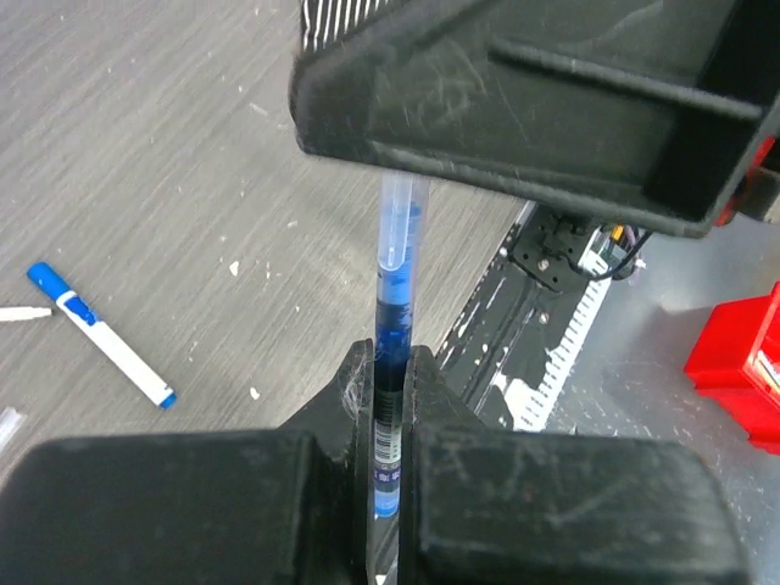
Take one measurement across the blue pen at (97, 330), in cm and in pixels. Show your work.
Real size ≈ 14.4 cm
Endpoints: (32, 265), (171, 404)
Size in pixels = √((171 - 32)² + (404 - 265)²) = 197 px
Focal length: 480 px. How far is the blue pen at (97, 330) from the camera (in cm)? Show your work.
Distance = focal length · real size / size in pixels = 480 · 14.4 / 197 = 35.1 cm
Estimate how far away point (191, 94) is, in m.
0.424
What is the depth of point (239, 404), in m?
0.386
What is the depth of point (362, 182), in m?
0.458
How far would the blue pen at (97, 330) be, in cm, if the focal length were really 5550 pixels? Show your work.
Distance = focal length · real size / size in pixels = 5550 · 14.4 / 197 = 405.7 cm
